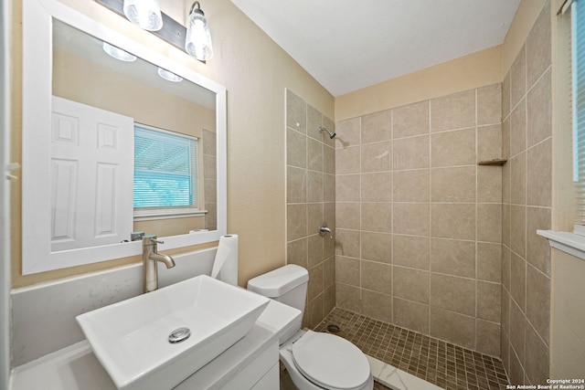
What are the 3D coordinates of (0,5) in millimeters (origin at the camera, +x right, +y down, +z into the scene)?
(-524, -339, 371)

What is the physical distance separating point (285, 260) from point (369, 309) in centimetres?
112

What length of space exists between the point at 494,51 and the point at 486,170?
86cm

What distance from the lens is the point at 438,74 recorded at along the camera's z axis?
1699mm

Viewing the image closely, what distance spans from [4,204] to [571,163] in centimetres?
171

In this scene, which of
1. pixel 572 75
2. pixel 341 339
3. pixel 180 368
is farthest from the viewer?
pixel 341 339

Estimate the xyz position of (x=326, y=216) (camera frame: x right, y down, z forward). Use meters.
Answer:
(0.34, 0.22, 2.03)

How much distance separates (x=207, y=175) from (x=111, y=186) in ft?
1.24

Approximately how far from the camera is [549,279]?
837 millimetres

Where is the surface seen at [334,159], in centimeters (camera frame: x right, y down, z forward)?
(44, -38, 218)

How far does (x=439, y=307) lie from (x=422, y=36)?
2.04 meters

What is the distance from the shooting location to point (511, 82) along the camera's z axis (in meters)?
1.30

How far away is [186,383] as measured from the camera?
20.7 inches

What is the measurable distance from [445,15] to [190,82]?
60.3 inches

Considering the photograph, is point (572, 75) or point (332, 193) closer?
point (572, 75)

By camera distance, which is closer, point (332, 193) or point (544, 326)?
point (544, 326)

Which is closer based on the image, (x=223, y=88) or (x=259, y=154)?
(x=223, y=88)

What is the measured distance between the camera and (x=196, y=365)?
0.53 m

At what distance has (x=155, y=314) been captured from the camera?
28.8 inches

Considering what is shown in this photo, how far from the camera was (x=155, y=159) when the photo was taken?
878 millimetres

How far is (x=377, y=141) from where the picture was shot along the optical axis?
1.96 meters

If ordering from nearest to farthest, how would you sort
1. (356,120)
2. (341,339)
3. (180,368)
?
(180,368)
(341,339)
(356,120)

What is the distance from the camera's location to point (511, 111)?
1.29 metres
